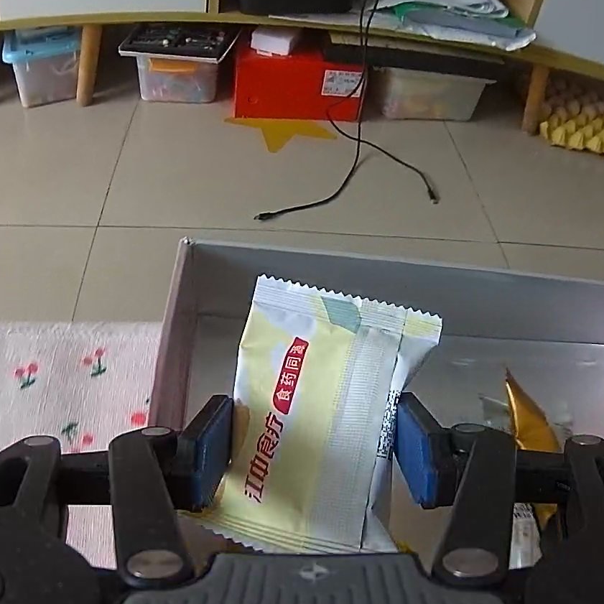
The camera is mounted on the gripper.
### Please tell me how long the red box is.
8.5 inches

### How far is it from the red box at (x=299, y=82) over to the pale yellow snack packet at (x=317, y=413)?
32.1 inches

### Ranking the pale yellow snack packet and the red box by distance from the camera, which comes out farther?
the red box

